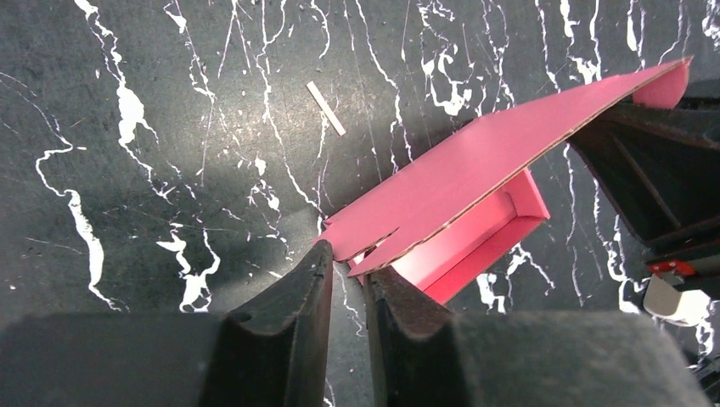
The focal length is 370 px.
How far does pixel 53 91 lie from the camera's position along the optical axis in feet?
0.56

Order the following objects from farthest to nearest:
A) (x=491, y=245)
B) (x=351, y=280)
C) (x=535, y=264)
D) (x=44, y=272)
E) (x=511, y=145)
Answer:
(x=535, y=264)
(x=491, y=245)
(x=351, y=280)
(x=44, y=272)
(x=511, y=145)

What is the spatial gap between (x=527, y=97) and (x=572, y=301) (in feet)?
0.56

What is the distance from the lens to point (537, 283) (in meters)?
0.29

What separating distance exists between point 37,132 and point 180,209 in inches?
2.78

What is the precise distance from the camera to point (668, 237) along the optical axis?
5.91 inches

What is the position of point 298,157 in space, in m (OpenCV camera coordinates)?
(-0.032, -0.029, 0.213)

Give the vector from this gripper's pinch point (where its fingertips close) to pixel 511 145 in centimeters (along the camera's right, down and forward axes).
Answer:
(6.9, -4.4, 0.4)

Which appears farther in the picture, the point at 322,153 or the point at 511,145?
the point at 322,153

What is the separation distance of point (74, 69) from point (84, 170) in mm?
48

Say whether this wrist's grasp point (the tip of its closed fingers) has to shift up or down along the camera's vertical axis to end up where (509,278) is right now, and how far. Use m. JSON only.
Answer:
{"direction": "down", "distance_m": 0.036}

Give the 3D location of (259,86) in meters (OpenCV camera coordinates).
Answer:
(-0.052, -0.066, 0.201)

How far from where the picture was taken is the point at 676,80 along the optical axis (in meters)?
0.14

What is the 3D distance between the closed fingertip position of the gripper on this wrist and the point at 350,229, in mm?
30

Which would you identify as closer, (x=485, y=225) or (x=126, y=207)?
(x=126, y=207)

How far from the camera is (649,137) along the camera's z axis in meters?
0.14

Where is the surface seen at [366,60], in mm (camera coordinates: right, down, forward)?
(8, -88, 221)

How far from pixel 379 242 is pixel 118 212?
5.35 inches

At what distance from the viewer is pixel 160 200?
19.0 centimetres

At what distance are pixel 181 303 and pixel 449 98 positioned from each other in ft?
0.68

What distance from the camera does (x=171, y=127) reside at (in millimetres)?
189

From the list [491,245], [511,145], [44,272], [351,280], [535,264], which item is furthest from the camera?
[535,264]

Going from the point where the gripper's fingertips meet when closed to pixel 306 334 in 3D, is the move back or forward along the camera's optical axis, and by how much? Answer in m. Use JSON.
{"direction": "back", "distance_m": 0.061}

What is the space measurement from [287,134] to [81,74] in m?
0.10

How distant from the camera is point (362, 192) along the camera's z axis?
0.23 meters

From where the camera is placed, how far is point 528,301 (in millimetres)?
285
